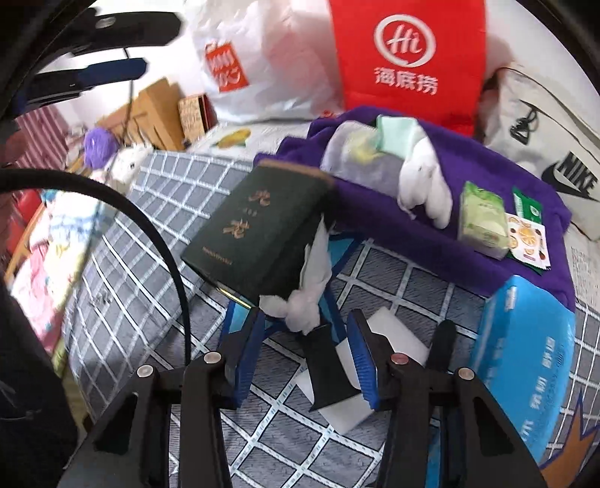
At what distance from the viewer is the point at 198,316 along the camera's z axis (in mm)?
196

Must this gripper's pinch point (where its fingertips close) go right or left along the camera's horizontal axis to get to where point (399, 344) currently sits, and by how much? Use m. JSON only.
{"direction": "right", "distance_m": 0.061}

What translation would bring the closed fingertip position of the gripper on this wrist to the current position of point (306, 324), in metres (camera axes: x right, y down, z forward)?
(0.000, 0.010, 0.020)

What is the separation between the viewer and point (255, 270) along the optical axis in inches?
5.69

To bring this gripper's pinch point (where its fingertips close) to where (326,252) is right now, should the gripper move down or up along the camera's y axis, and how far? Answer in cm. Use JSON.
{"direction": "up", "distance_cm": 3.9}

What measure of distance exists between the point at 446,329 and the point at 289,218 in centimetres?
13.4

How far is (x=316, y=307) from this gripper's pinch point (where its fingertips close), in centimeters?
3.1

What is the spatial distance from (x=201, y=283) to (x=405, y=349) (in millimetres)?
187

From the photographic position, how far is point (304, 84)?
303 millimetres

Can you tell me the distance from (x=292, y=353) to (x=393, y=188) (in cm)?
19.0

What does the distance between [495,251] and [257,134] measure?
1.287ft

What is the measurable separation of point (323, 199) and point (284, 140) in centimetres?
11.2

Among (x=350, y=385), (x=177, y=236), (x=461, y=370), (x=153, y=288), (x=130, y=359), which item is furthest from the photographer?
(x=177, y=236)

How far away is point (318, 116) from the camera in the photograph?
1.159ft

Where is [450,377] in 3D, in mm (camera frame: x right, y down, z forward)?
(51, 43, 61)

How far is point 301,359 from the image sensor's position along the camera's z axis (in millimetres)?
165

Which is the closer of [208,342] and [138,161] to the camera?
[208,342]

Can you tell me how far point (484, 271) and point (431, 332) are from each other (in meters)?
0.07

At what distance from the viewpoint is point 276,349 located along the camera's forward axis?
6.77 inches

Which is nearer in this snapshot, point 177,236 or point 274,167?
point 274,167

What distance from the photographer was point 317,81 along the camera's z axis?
0.31 meters

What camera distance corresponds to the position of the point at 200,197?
0.28 metres

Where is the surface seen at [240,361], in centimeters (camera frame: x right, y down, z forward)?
(-2.3, 3.7, 7.3)

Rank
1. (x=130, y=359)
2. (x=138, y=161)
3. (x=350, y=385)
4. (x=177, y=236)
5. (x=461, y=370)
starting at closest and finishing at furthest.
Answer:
(x=461, y=370) < (x=350, y=385) < (x=130, y=359) < (x=177, y=236) < (x=138, y=161)

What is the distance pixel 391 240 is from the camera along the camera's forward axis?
0.19 m

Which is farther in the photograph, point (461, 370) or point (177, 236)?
point (177, 236)

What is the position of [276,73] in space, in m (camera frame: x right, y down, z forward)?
(-0.043, -0.281, 0.273)
